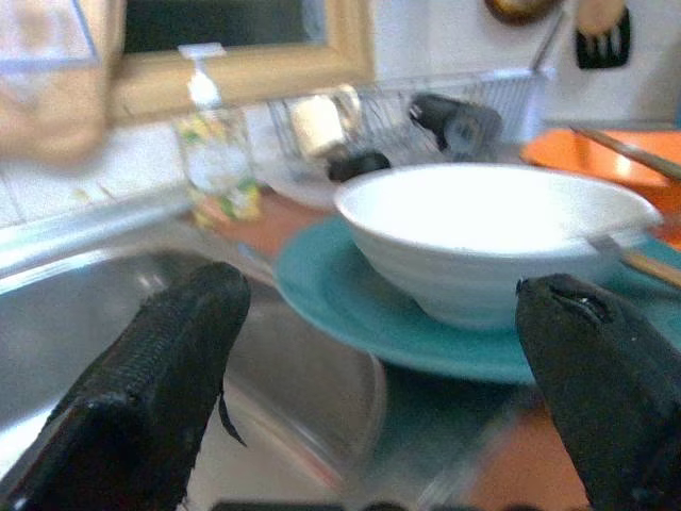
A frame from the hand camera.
Please estimate how far the white ceramic bowl near (490, 229) lies from the spot at (480, 309). A rough figure will do. Answer in a sentence.
Taking depth into account, the white ceramic bowl near (490, 229) and the spot at (480, 309) are 4 inches apart.
How far apart, point to point, are the spot at (632, 214) and the spot at (122, 131)? A rough figure will do. Answer in a sentence.
The vector from the spot at (632, 214) to the spot at (122, 131) has a length of 20 inches.
Tell me the distance from the viewpoint to the white ceramic bowl near (490, 229). A rough figure will do. Answer in a sentence.
From where the picture was taken, the white ceramic bowl near (490, 229) is about 12 inches away.
Range to the spot at (122, 131)? A rough figure will do. Answer in a sentence.
The range from the camera to the spot at (122, 131) is 19 inches.
Please report the distance between the lens and the spot at (480, 309). A rough figure will do. Answer in a sentence.
Seen from the camera, the spot at (480, 309) lies at a depth of 8 inches.
From this vantage point, how far off is the spot at (346, 164)? A rough figure will do. Answer in a sentence.
In this image, the depth of the spot at (346, 164) is roughly 18 inches.
How far apart, point to point, are the spot at (177, 240) and the spot at (346, 164)? A rough figure will do. Answer in a sentence.
The distance separating the spot at (177, 240) and the spot at (346, 164) is roughly 7 inches.
For this image, determine the depth of the spot at (177, 240). A rough figure will do. Answer in a sentence.
The spot at (177, 240) appears at a camera distance of 17 inches.
